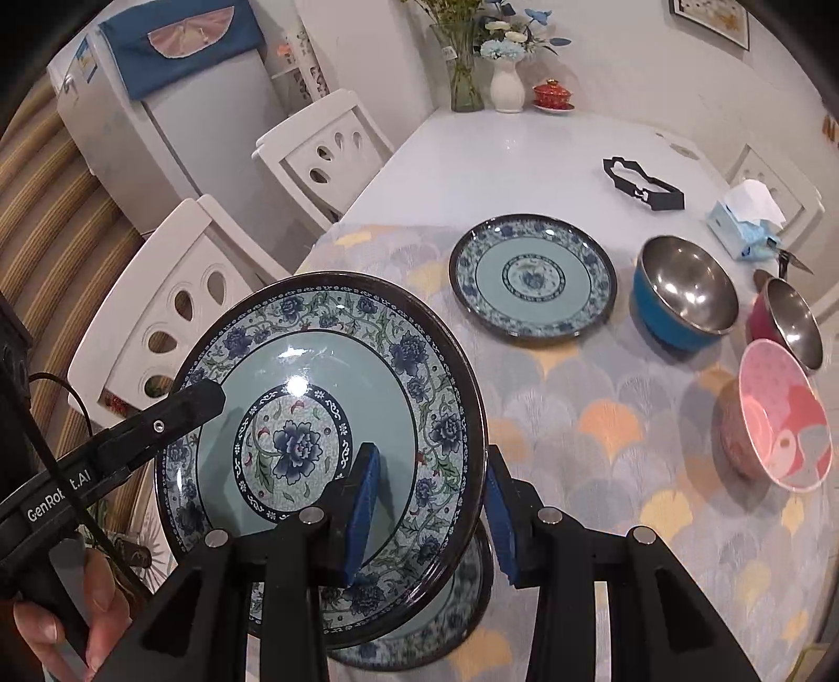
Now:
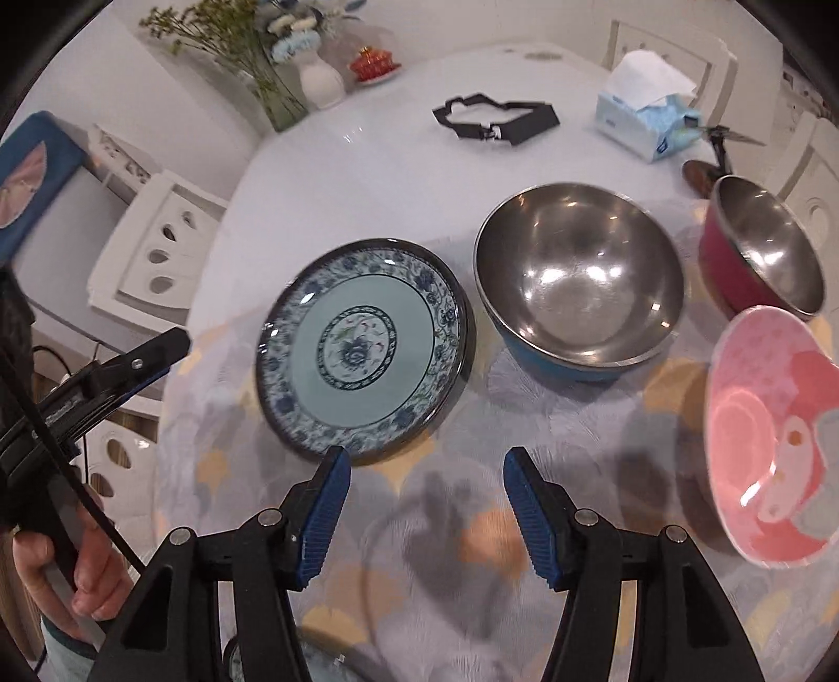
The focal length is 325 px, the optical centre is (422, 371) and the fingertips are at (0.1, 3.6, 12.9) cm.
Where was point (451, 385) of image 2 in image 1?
[596, 322]
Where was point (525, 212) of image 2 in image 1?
[667, 246]
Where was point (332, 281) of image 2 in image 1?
[522, 233]
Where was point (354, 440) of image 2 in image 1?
[524, 328]
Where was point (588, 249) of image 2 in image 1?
[692, 282]
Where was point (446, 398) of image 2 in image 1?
[590, 329]
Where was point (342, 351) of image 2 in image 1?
[523, 276]
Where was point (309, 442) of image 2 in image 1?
[488, 318]
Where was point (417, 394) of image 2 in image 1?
[575, 318]
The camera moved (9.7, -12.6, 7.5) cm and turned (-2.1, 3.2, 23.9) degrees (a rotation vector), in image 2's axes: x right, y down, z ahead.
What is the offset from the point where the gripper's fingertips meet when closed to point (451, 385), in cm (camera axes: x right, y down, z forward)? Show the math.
Same point in image 1: (596, 322)
Lens distortion: too large to triangulate
Estimated depth ≈ 19.8 cm
Right of the camera = (x - centre x) · depth / focal length = (451 - 422) · 19.8 / 325 = 1.8 cm
Down from the camera = (y - centre y) · depth / focal length = (385 - 371) · 19.8 / 325 = 0.9 cm
From the fingertips = (right, down, depth) - fingertips = (1.8, 0.9, 19.8) - (0.1, 3.6, 12.9) = (1.7, -2.7, 6.9) cm
Between the fingers? no
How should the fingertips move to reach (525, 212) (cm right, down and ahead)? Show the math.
Same point in image 1: (667, 246)
Lens distortion: too large to triangulate
Estimated depth ≈ 16.8 cm
Right of the camera ≈ 6.1 cm
Down from the camera ≈ -9.4 cm
From the fingertips = (right, down, depth) - fingertips = (6.1, -9.4, 16.8) - (0.1, 3.6, 12.9) = (6.0, -13.0, 3.9) cm
Between the fingers? no
